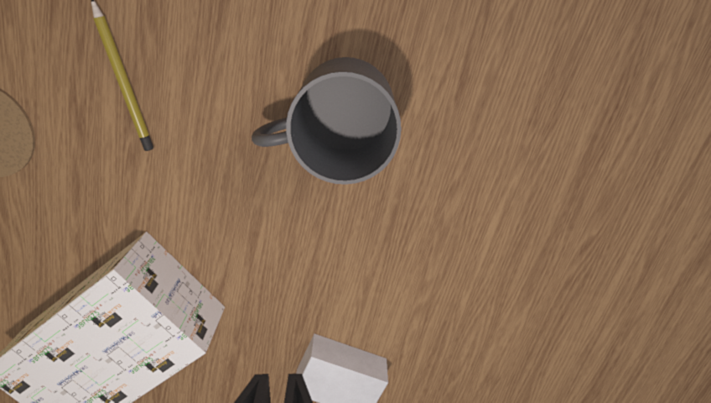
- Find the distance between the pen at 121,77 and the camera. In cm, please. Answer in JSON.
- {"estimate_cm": 43.9}
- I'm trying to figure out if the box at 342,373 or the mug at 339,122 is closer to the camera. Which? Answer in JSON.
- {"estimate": "mug"}
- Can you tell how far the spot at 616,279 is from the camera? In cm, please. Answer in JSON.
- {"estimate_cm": 52.9}
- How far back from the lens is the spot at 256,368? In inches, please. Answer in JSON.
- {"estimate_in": 22.8}
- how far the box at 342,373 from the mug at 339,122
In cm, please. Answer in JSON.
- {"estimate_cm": 26.8}
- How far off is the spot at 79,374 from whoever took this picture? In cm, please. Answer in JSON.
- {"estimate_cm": 48.6}
